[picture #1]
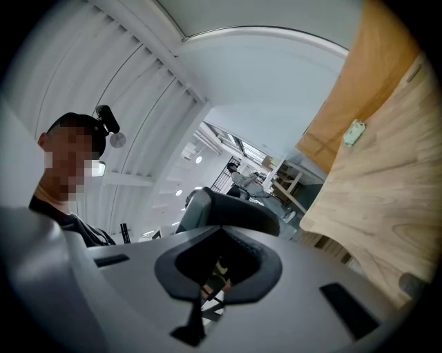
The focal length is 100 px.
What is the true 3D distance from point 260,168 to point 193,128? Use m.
3.88 m.
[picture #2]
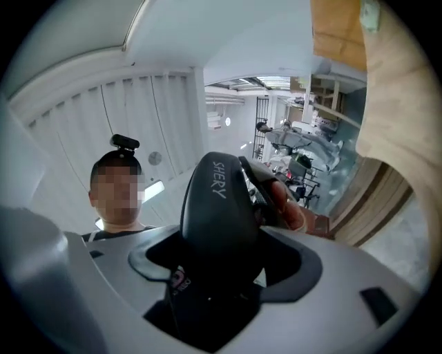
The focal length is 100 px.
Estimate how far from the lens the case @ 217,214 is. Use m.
0.09 m.
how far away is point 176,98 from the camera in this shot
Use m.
1.49 m.
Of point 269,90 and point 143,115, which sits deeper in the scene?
Point 269,90.
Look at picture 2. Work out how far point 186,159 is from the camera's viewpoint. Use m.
2.12 m.
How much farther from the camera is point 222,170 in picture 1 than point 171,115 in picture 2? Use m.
4.38 m.
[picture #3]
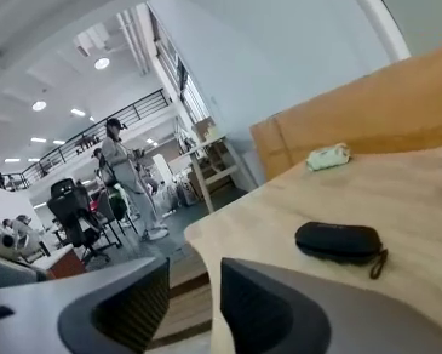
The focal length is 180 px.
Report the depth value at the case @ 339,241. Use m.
0.28 m.
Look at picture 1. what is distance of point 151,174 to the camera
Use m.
1.93 m.
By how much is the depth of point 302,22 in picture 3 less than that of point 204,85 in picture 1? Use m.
0.67 m.
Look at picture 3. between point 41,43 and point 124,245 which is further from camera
Point 124,245.
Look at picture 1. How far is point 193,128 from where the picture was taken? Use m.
1.86 m.
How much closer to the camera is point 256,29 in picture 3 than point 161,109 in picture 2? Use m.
0.50 m.
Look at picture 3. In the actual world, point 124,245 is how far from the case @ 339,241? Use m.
2.54 m.
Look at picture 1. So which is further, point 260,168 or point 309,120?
Point 260,168.
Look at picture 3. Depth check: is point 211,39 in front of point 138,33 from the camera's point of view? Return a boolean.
True
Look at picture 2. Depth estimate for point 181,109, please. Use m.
1.63 m.
